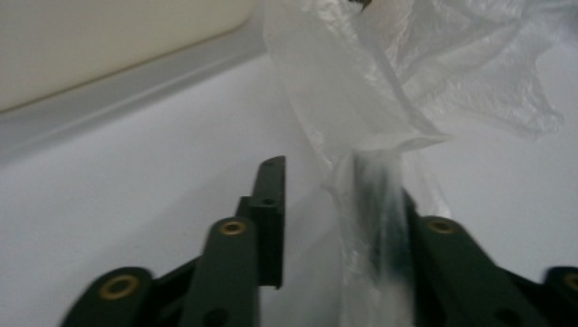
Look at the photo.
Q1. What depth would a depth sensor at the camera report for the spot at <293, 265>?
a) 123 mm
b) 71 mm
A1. a)

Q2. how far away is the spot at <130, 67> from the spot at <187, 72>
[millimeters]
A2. 30 mm

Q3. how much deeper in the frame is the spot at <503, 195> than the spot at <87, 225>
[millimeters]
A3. 32 mm

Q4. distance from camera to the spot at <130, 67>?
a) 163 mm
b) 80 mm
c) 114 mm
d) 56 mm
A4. a)

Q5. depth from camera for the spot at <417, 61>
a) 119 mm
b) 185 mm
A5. b)

